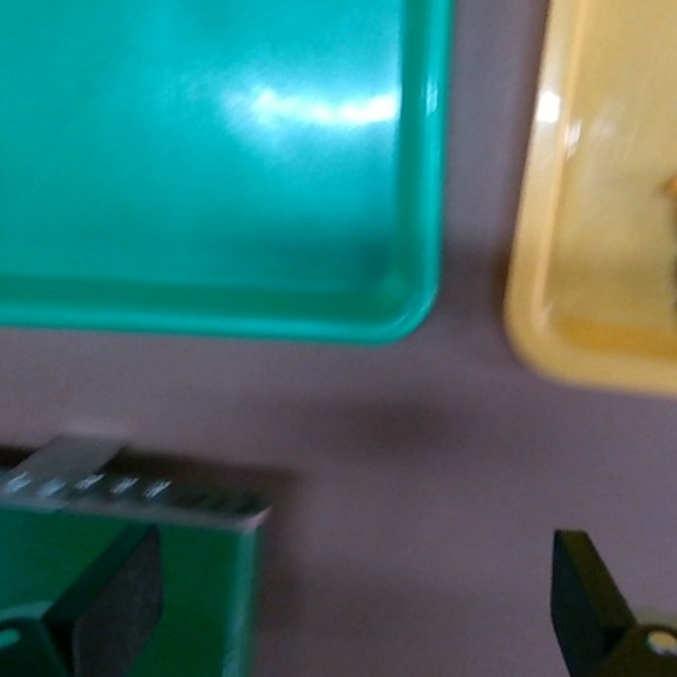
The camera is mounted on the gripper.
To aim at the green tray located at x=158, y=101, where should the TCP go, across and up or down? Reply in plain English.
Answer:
Slide 10.4 centimetres to the left and 13.6 centimetres up.
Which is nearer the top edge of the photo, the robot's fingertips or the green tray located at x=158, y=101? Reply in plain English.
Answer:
The green tray located at x=158, y=101 is nearer the top of the photo than the robot's fingertips.
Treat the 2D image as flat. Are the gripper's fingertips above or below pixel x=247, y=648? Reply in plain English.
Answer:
In the 2D image, the gripper's fingertips are above pixel x=247, y=648.
